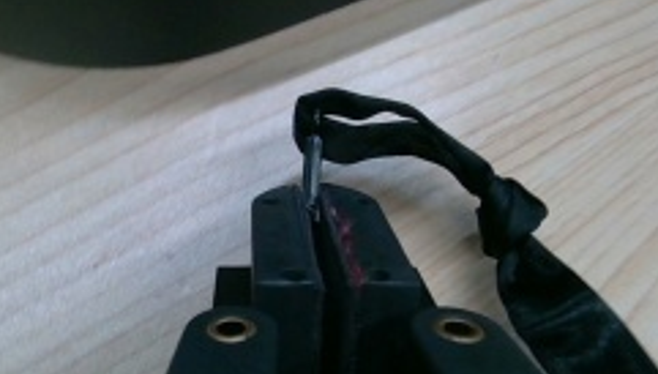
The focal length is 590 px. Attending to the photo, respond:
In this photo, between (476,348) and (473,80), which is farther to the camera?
(473,80)

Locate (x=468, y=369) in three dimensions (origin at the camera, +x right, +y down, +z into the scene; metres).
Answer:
(0.015, 0.020, 0.067)

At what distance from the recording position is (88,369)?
0.11 meters

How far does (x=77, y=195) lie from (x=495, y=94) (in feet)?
0.35

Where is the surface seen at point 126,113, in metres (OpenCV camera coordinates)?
(-0.048, -0.017, 0.135)

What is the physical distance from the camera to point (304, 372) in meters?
0.08

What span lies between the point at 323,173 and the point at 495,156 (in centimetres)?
4.7

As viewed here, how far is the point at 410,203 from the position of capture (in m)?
0.13

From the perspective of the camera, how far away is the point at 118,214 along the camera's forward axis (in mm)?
123

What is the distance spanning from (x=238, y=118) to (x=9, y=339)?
0.07 meters

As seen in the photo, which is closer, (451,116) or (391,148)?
(391,148)

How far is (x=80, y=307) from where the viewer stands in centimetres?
11.2

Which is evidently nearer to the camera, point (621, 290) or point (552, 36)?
point (621, 290)

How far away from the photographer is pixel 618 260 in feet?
0.47

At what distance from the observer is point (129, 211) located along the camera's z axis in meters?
0.12

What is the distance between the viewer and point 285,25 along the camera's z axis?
0.15 metres

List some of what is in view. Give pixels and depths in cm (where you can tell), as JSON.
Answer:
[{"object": "small metal ring", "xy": [309, 165]}, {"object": "black strap", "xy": [492, 208], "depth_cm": 11.0}]
